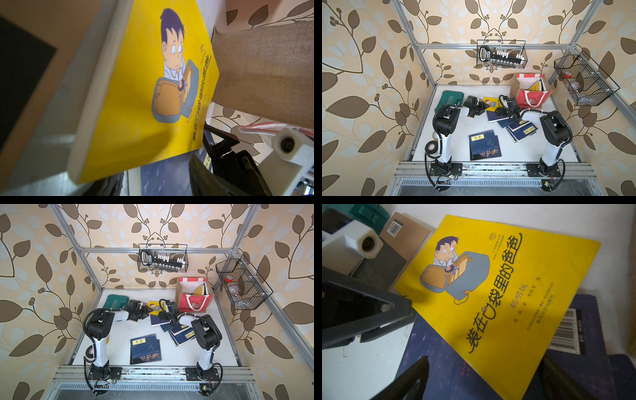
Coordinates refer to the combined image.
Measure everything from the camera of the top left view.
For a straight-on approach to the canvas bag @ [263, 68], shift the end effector 0.231 m to the right and 0.035 m up.
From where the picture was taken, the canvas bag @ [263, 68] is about 0.236 m away.
